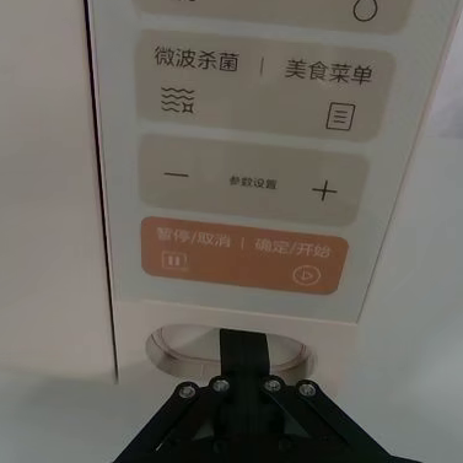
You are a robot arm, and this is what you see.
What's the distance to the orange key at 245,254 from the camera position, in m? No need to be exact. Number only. 0.14
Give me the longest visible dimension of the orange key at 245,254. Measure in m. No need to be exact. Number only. 0.06
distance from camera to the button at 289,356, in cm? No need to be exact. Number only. 17
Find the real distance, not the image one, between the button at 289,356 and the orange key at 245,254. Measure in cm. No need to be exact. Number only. 5
